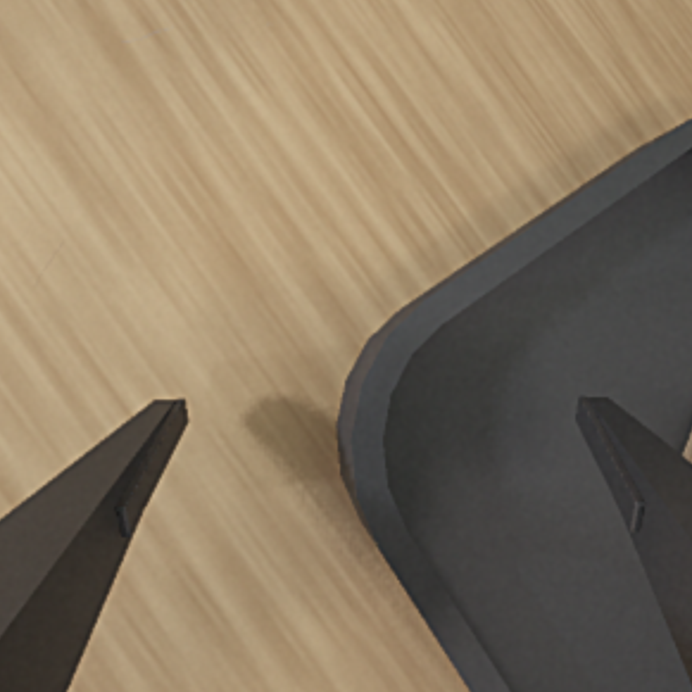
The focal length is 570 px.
Which one is more in the foreground, point column 20, row 483 or the tray at column 676, row 338? -> Looks like point column 20, row 483.
quick q: point column 184, row 457 under 2.7 inches from the cam? -> No.
What's the camera's distance to point column 612, row 241? Report lengths in inches. -> About 6.6 inches from the camera.
what depth is point column 417, row 379 at
Report lengths in inches. -> About 6.3 inches.
How far back from the lens is point column 462, row 51? Report lengths in inches. -> Roughly 6.5 inches.
Is distance camera to point column 595, row 224 smaller than 10 inches? -> Yes.
